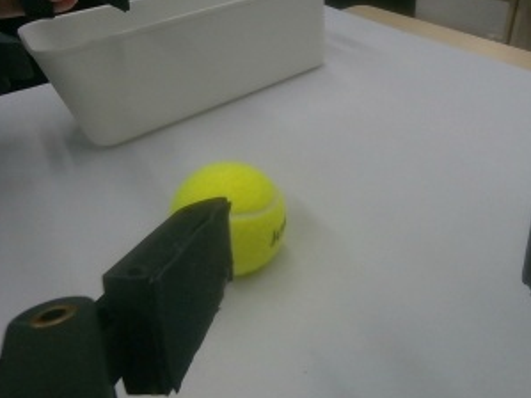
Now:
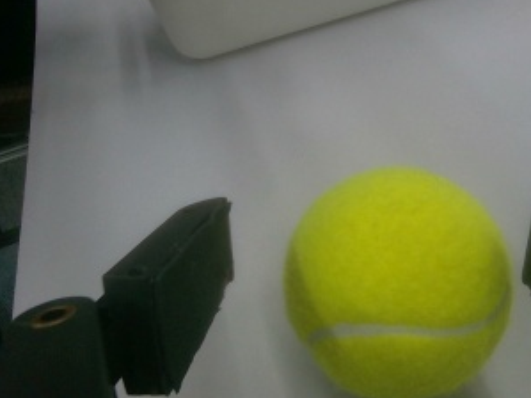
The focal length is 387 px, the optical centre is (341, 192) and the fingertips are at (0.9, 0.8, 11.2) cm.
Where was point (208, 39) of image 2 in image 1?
[116, 131]
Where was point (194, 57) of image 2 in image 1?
[107, 145]
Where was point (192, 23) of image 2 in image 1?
[103, 121]
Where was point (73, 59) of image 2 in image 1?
[8, 160]
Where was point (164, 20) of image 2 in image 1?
[82, 121]
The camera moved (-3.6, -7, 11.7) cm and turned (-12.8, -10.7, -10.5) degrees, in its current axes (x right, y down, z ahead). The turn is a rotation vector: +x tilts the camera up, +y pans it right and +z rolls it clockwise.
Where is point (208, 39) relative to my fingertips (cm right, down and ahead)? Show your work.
Match in image 1: (116, 131)
Lens distortion: small, but the parallax is too slight for a reliable depth
Estimated depth ≈ 23.2 cm
Right of the camera = (x - centre x) · depth / focal length = (208 - 341) · 23.2 / 387 = -8.0 cm
Down from the camera = (y - centre y) · depth / focal length = (39 - 192) · 23.2 / 387 = -9.2 cm
Offset = (right, down, depth) - fingertips = (-8.0, -9.2, 23.2) - (0.9, 0.8, 11.2) = (-8.9, -10.0, 12.0) cm
Between the fingers? no
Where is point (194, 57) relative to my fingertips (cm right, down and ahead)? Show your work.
Match in image 1: (107, 145)
Lens distortion: small
Corrected for the turn = (107, 145) rotated by (12.8, 10.7, 10.5) degrees = (205, 26)
Disparity in y = 26 - 57 = -31 px
Pixels from centre = 26 - 192 = -166 px
Depth = (focal length · move down - pixels from centre · move ahead) / disparity = (387 · (-7) - (-166) · 11.7) / (-31) = (-2709 - (-1942.2)) / (-31) = -766.8 / (-31) = 24.7 cm
Right of the camera = (x - centre x) · depth / focal length = (194 - 341) · 24.7 / 387 = -9.4 cm
Down from the camera = (y - centre y) · depth / focal length = (57 - 192) · 24.7 / 387 = -8.6 cm
Offset = (right, down, depth) - fingertips = (-9.4, -8.6, 24.7) - (0.9, 0.8, 11.2) = (-10.3, -9.4, 13.5) cm
Between the fingers? no
